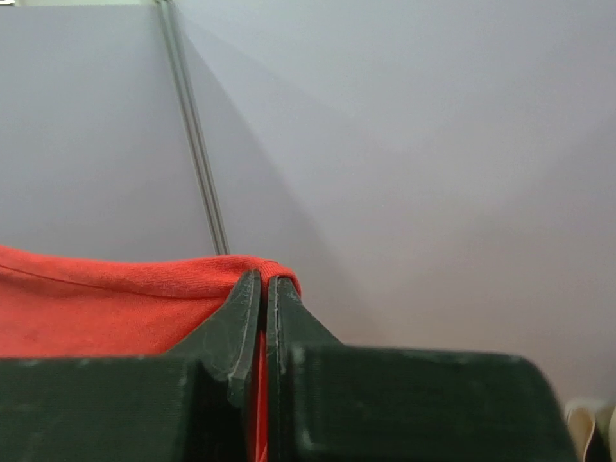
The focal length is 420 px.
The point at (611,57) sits 0.592 metres from the camera.
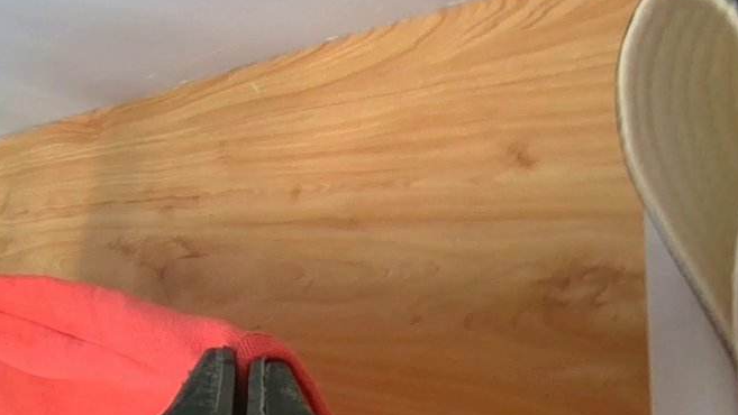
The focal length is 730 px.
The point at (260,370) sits 0.124 metres from the camera.
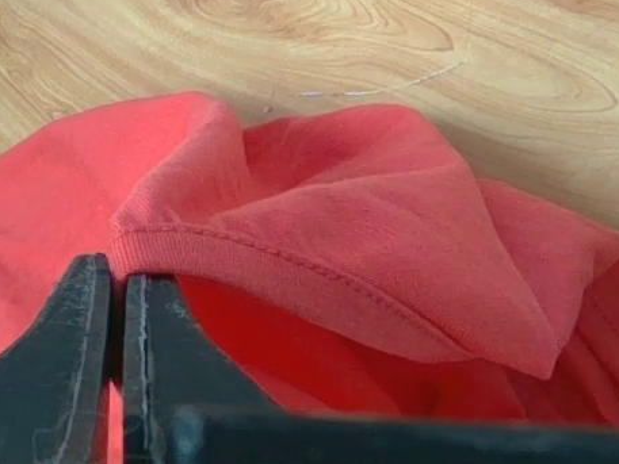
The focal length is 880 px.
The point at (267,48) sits 0.385 metres from the camera.
